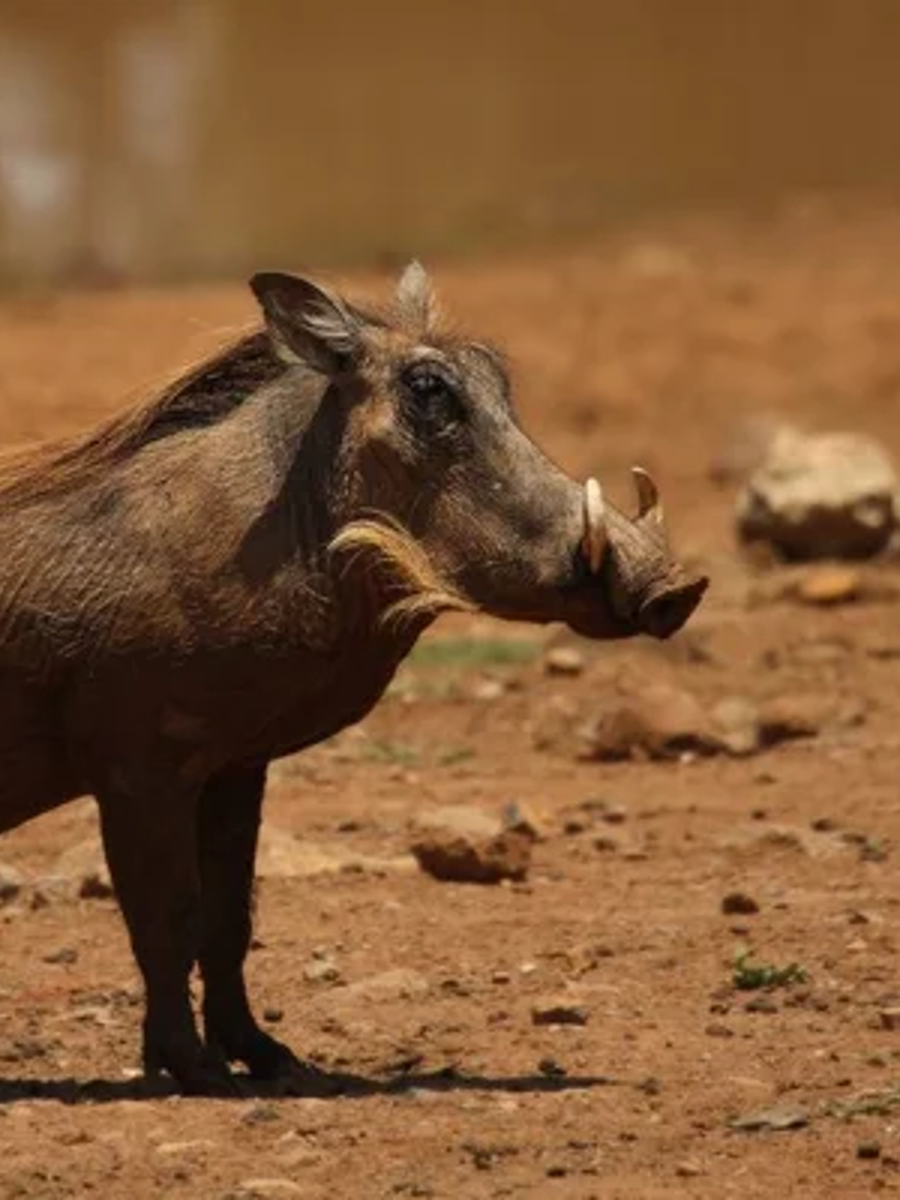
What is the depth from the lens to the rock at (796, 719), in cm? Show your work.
Opposite edges: (757, 727), (835, 708)
True size across the line of sight ≈ 26.2 cm
Size in the image = √((835 - 757)² + (727 - 708)²) = 80 px
Focal length ≈ 7530 px
Distance from the camera = focal length × true size / size in the image = 7530 × 26.2 / 80 = 2466.1 cm
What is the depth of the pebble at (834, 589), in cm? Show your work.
Opposite edges: (794, 594), (863, 578)
True size across the line of sight ≈ 27.2 cm
Size in the image = √((863 - 794)² + (594 - 578)²) = 71 px
Distance from the camera = focal length × true size / size in the image = 7530 × 27.2 / 71 = 2884.7 cm
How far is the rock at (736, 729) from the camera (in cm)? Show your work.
Opposite edges: (736, 697), (736, 755)
True size across the line of sight ≈ 18.8 cm
Size in the image = 755 - 697 = 58 px
Distance from the camera = focal length × true size / size in the image = 7530 × 18.8 / 58 = 2440.8 cm
